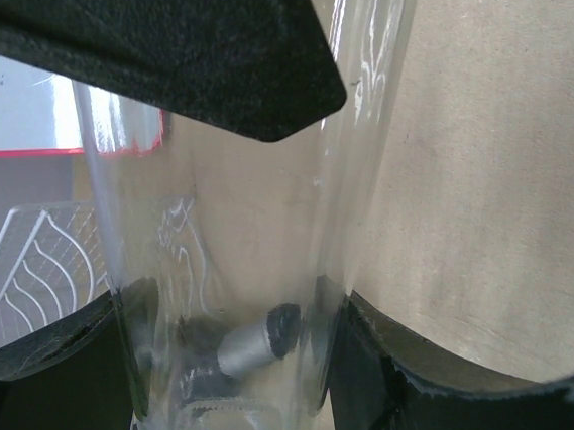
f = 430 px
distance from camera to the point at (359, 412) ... 10.1 centimeters
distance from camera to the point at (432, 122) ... 23.0 centimeters
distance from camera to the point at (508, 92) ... 20.4 centimeters
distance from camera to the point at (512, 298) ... 20.8 centimeters
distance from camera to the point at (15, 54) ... 4.7 centimeters
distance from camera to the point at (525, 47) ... 19.9 centimeters
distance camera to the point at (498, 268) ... 21.1 centimeters
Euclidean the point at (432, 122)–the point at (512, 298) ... 9.5 centimeters
